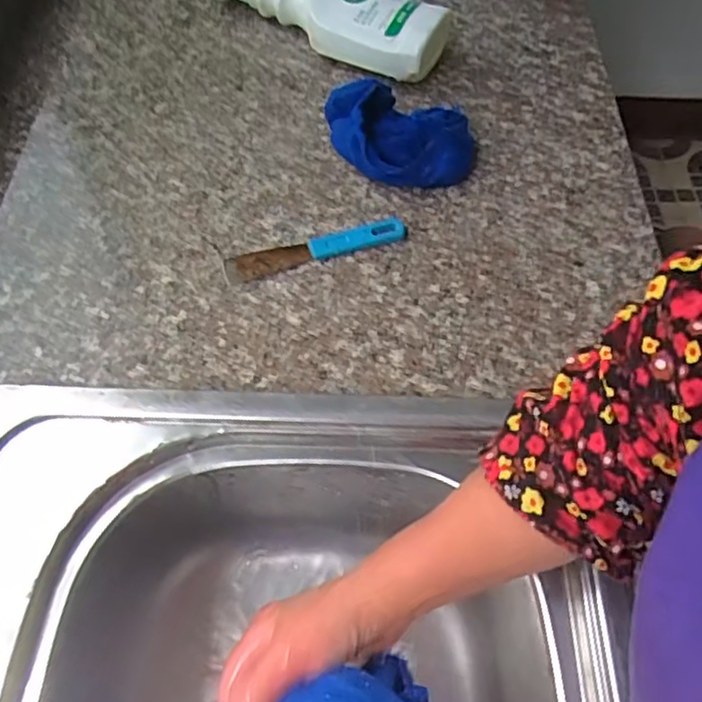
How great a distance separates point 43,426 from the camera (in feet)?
1.263

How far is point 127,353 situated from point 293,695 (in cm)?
22.9

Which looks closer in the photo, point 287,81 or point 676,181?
point 287,81

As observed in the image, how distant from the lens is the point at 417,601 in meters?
0.338

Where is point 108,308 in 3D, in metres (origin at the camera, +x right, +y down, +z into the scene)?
(-0.164, -0.029, 0.432)

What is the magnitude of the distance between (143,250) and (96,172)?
0.277 ft

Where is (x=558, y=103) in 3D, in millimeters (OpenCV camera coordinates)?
(176, -209, 540)

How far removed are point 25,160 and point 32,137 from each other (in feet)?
0.074

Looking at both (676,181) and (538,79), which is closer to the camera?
(538,79)

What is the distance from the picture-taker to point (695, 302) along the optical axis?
0.781 feet

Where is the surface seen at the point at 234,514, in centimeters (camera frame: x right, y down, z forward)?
(-8.7, 12.2, 47.6)

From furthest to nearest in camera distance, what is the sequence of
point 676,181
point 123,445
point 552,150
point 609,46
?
point 676,181, point 609,46, point 552,150, point 123,445

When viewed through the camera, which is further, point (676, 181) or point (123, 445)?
point (676, 181)

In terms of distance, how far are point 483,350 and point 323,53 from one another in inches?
11.57

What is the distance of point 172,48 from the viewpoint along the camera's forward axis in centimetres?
54.5

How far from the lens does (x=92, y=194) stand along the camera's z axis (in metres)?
0.475

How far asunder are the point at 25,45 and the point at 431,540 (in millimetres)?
519

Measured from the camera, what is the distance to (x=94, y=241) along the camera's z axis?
0.457m

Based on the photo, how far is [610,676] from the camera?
1.093 feet

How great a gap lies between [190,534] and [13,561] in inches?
5.72

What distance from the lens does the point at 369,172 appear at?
476 millimetres

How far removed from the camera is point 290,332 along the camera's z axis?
0.432m

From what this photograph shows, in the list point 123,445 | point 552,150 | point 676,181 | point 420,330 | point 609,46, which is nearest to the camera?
point 123,445
